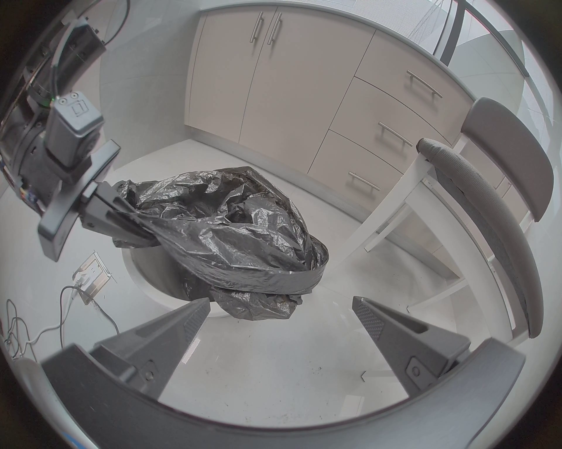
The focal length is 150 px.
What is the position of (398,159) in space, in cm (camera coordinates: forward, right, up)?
(46.8, 45.5, 25.1)

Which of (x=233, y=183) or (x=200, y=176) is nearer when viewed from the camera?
(x=200, y=176)

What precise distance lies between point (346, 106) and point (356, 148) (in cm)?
16.3

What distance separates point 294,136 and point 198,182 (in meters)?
0.513

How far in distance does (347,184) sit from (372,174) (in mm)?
114

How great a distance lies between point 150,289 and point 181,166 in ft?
2.307

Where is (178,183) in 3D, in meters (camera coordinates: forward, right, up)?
(0.190, -0.149, 0.059)

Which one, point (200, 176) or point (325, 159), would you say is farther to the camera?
point (325, 159)

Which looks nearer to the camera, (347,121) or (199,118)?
(347,121)

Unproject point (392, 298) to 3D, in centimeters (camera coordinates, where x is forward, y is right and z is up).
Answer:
(49.1, 45.0, -29.8)

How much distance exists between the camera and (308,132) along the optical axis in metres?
0.551

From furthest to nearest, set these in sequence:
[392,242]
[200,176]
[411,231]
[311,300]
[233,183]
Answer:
1. [392,242]
2. [411,231]
3. [311,300]
4. [233,183]
5. [200,176]

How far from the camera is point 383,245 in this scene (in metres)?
0.698

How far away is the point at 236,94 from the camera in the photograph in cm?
53.4

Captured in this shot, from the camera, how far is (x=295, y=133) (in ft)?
1.877

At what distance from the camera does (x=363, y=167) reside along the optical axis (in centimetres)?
54.9

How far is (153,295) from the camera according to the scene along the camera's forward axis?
4.23 inches

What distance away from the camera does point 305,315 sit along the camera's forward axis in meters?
0.370

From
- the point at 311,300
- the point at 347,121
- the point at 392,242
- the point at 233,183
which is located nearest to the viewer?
the point at 233,183

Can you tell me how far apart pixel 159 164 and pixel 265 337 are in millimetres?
824

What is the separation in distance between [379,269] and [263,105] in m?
0.858

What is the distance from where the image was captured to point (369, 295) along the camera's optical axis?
0.477 m

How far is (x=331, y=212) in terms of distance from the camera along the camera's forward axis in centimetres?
73.2
